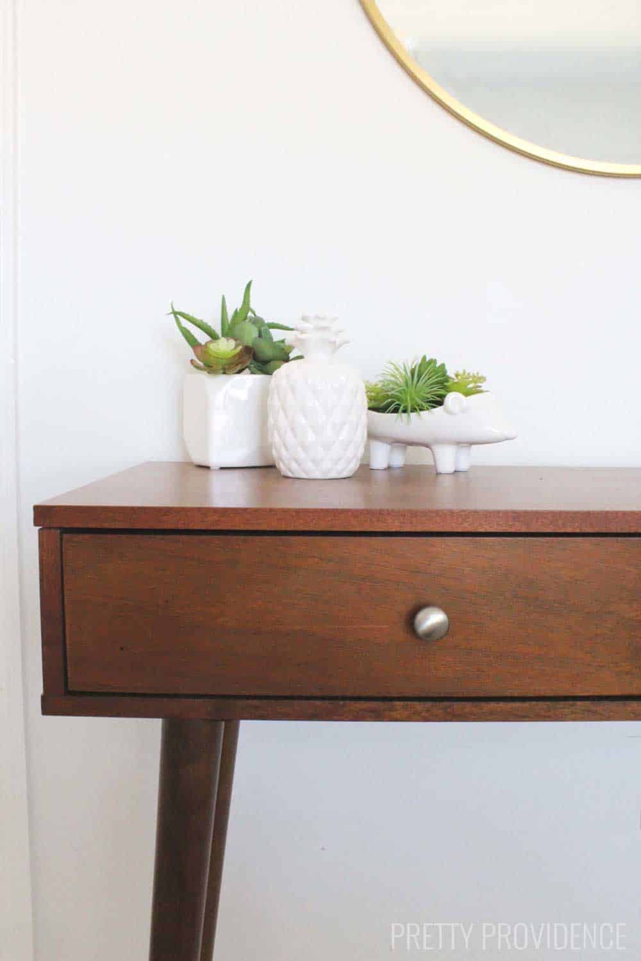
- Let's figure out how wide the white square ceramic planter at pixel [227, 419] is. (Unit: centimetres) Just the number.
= 9.3
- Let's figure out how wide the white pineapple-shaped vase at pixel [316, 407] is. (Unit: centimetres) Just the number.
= 9.7
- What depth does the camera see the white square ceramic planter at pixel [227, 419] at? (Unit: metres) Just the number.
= 1.342
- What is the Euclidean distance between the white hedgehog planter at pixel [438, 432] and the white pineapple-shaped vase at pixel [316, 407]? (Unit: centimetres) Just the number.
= 13.4
